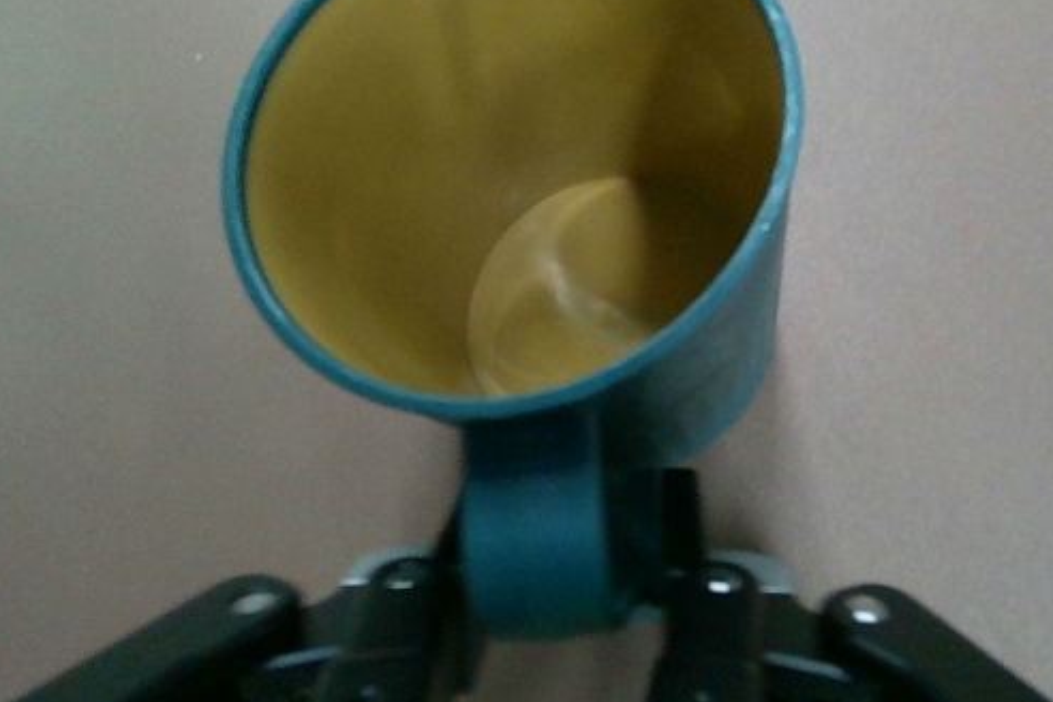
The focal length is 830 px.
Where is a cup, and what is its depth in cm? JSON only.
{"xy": [510, 159], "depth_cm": 18.6}
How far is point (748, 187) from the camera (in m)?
0.182
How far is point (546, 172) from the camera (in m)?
0.200
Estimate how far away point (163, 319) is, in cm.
21.7
